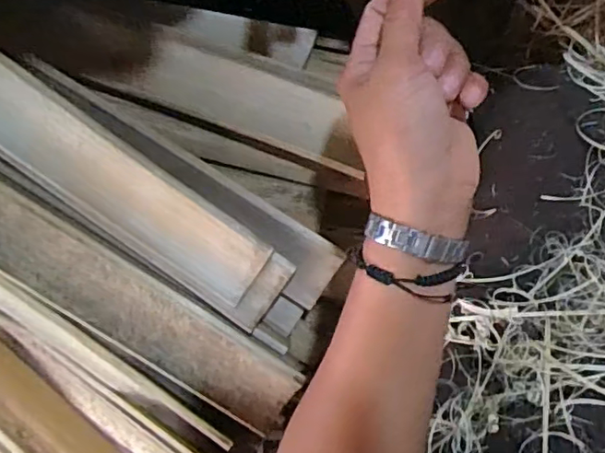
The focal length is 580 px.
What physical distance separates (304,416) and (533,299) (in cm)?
18.3

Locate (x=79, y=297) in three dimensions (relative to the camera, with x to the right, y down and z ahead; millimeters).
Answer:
(-183, 61, 514)

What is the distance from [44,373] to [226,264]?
26.2cm

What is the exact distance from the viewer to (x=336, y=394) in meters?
0.34

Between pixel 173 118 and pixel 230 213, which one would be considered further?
pixel 173 118

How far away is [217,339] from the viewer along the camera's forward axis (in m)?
0.50

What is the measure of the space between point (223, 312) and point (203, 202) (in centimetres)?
9.6

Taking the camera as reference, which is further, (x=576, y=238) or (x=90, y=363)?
(x=90, y=363)

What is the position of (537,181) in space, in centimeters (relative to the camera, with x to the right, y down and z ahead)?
(18.8, -3.6, 44.5)

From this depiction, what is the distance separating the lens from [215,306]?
0.50m

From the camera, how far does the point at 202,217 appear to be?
0.48 meters

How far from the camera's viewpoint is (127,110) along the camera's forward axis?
1.708 ft

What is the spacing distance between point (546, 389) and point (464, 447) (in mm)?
67

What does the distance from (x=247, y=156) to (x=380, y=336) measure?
0.27 meters

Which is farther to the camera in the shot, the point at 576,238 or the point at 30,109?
the point at 30,109

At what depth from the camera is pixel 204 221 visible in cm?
47.9

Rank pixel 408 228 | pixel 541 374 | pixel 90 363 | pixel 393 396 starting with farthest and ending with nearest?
pixel 90 363, pixel 541 374, pixel 393 396, pixel 408 228

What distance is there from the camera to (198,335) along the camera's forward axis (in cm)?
50.7

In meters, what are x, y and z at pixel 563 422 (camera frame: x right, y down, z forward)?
(0.164, 0.123, 0.341)

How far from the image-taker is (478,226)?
453mm

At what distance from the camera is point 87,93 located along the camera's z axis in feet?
1.64

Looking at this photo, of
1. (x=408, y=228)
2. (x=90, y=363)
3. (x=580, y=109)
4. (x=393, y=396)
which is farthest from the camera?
(x=90, y=363)

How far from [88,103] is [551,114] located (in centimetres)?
37.6
